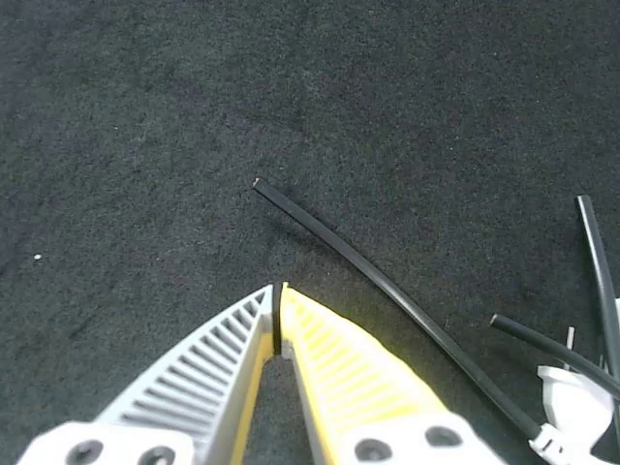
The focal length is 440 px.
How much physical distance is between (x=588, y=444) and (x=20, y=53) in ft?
0.915

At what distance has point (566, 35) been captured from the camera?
8.35 inches

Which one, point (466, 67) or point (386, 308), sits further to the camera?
point (466, 67)

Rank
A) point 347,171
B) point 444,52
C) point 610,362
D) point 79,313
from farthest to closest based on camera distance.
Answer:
point 444,52, point 347,171, point 79,313, point 610,362

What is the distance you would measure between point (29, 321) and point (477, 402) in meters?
0.164

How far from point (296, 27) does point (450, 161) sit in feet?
0.325

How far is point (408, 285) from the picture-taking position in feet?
0.550

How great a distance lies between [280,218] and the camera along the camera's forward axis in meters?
0.178

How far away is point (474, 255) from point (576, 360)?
48mm

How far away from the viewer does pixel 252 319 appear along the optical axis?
0.373ft

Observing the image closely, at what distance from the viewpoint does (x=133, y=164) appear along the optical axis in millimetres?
188

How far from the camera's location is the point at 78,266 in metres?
0.172

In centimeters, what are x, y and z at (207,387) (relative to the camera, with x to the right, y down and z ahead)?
(-1.8, 3.2, 8.9)

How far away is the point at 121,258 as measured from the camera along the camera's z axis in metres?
0.173

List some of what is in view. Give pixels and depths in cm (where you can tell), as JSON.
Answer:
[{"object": "white plug", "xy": [573, 401], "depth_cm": 14.1}, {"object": "black cord", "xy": [387, 292]}]

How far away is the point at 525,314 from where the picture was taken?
16.4 centimetres

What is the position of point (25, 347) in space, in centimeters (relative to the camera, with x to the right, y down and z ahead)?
(-10.0, 4.4, 16.1)

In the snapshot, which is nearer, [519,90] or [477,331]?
[477,331]
